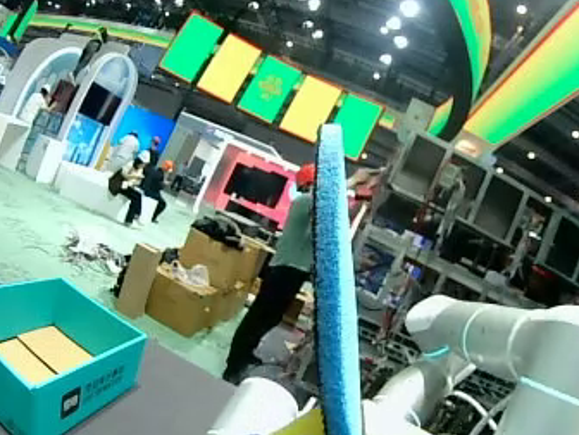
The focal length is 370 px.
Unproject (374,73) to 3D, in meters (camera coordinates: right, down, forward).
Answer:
(1.623, -3.025, 7.028)

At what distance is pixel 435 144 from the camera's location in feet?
7.141

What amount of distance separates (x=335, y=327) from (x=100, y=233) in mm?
4762

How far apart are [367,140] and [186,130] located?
3606mm

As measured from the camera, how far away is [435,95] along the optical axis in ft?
21.451

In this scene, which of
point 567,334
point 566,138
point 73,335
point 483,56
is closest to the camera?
point 567,334

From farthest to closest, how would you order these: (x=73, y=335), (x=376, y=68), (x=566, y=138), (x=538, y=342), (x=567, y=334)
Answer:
(x=376, y=68)
(x=566, y=138)
(x=73, y=335)
(x=538, y=342)
(x=567, y=334)

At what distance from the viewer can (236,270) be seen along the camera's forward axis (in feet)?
10.711

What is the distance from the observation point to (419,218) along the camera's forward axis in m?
2.289

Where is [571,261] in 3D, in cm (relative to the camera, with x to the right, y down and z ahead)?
(193.2, 24.9, 196.8)

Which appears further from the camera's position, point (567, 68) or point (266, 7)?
point (266, 7)

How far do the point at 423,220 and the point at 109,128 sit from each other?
18.776ft

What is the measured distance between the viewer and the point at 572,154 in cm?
564.0

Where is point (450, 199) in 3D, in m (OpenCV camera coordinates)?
(0.997, -0.133, 2.131)

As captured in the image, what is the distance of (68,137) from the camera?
5.163 m

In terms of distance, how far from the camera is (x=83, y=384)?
0.527 metres

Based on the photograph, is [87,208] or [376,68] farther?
[376,68]

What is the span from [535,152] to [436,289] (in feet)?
19.582

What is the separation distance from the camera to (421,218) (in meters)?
2.283

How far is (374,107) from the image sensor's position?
704.2 cm

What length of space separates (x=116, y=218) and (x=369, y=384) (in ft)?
14.444

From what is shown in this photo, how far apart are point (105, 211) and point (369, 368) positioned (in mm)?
4479

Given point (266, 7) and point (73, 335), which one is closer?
point (73, 335)
